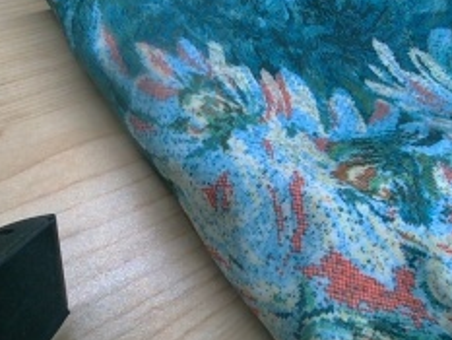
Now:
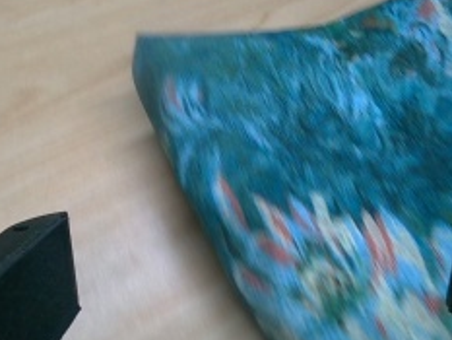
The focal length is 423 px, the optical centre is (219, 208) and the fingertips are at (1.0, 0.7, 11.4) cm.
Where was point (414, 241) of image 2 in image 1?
[311, 95]
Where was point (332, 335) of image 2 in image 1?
[213, 153]
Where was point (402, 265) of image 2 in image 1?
[296, 111]
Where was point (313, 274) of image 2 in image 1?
[197, 97]
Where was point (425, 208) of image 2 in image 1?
[329, 72]
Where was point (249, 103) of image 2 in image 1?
out of view
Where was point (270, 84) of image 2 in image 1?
out of view
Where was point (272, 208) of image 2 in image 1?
[155, 50]
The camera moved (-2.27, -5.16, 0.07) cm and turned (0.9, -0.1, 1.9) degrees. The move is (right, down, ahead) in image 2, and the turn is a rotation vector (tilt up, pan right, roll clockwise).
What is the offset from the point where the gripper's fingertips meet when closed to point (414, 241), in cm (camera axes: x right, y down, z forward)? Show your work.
Match in image 1: (311, 95)
Lens distortion: small
Corrected for the turn = (311, 95) rotated by (-0.9, 0.1, -1.9) degrees = (308, 99)
Disparity in y = 99 - 241 = -142 px
Pixels from centre = 99 - 208 = -109 px
Depth = (focal length * move down - pixels from centre * move ahead) / disparity = (423 * (-5.16) - (-109) * 0.07) / (-142) = (-2182.68 - (-7.63)) / (-142) = -2175.05 / (-142) = 15.3 cm
Right of the camera = (x - centre x) * depth / focal length = (414 - 219) * 15.3 / 423 = 7.1 cm
Down from the camera = (y - centre y) * depth / focal length = (241 - 208) * 15.3 / 423 = 1.2 cm
From the fingertips = (right, down, depth) - fingertips = (7.1, 1.2, 15.3) - (1.0, 0.7, 11.4) = (6.1, 0.5, 3.9) cm
Would the fingertips close on that exact spot? no
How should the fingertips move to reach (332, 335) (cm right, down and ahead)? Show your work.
Match in image 1: (213, 153)
Lens distortion: small
Corrected for the turn = (213, 153) rotated by (-0.9, 0.1, -1.9) degrees = (212, 160)
Disparity in y = 160 - 335 = -175 px
Pixels from centre = 160 - 208 = -48 px
Depth = (focal length * move down - pixels from centre * move ahead) / disparity = (423 * (-5.16) - (-48) * 0.07) / (-175) = (-2182.68 - (-3.36)) / (-175) = -2179.32 / (-175) = 12.5 cm
Right of the camera = (x - centre x) * depth / focal length = (332 - 219) * 12.5 / 423 = 3.3 cm
Down from the camera = (y - centre y) * depth / focal length = (335 - 208) * 12.5 / 423 = 3.8 cm
From the fingertips = (right, down, depth) - fingertips = (3.3, 3.8, 12.5) - (1.0, 0.7, 11.4) = (2.3, 3.1, 1.1) cm
Would the fingertips close on that exact spot? no
